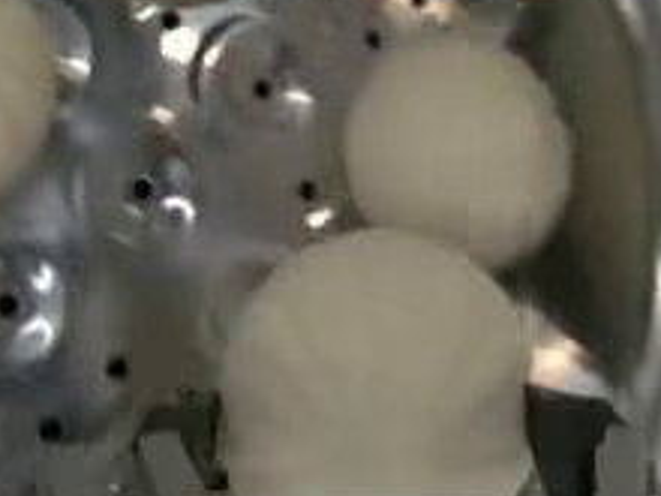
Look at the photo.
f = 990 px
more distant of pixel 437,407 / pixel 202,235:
Pixel 202,235.
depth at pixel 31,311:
0.280 m.
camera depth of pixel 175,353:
0.295 m.
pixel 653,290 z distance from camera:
0.284 m.
